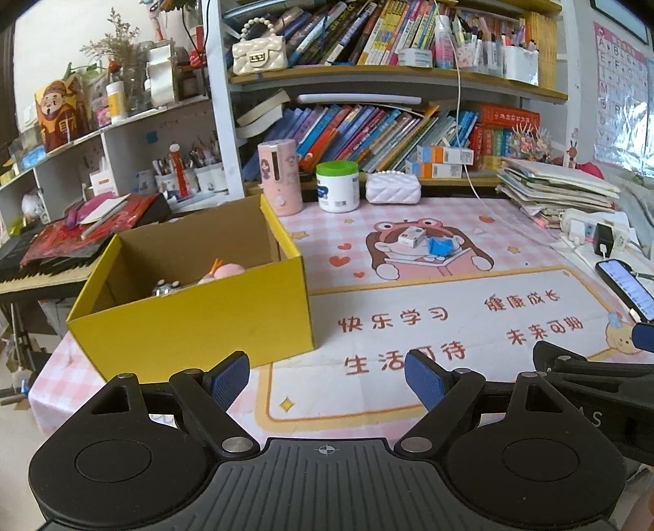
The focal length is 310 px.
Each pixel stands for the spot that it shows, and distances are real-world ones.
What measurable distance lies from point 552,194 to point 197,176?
99.1 centimetres

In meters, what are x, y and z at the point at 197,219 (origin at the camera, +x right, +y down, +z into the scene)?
(-0.198, -0.094, 0.422)

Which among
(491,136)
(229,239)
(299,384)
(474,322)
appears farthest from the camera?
(491,136)

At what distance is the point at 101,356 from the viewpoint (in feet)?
0.793

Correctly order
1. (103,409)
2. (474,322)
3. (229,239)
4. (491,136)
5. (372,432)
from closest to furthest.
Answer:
(103,409), (372,432), (474,322), (229,239), (491,136)

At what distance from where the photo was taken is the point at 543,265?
0.450m

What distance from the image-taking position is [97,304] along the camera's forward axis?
280mm

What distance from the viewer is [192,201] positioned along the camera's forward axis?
83.4 cm

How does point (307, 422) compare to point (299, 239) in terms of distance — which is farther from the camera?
point (299, 239)

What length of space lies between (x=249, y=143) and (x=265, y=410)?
2.324 ft

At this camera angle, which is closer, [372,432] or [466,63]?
[372,432]

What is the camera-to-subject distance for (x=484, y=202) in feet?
2.324

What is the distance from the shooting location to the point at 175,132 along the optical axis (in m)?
0.892

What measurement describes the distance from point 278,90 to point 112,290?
62.2cm

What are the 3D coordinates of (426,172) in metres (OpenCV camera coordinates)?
(0.257, -0.289, 0.738)

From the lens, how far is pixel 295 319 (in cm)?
30.5

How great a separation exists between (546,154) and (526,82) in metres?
0.254

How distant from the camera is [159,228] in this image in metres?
0.405

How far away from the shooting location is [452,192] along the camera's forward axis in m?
0.755

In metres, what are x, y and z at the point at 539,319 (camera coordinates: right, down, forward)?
(0.288, 0.051, 0.345)

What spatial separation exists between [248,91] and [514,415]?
2.913 ft

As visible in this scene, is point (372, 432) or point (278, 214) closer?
point (372, 432)

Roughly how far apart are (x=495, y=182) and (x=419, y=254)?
45.1 cm
